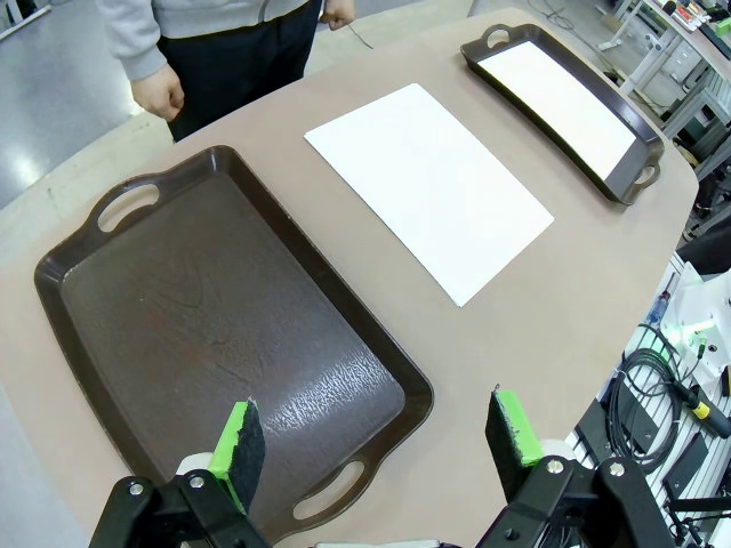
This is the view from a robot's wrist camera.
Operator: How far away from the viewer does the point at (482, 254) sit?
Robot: 499 mm
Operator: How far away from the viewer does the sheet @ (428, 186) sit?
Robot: 522 mm
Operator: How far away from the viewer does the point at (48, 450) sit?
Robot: 322 mm
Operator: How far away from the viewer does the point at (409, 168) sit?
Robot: 528 mm
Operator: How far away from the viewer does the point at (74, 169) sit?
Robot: 1420 mm
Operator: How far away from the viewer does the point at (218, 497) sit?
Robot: 82 mm
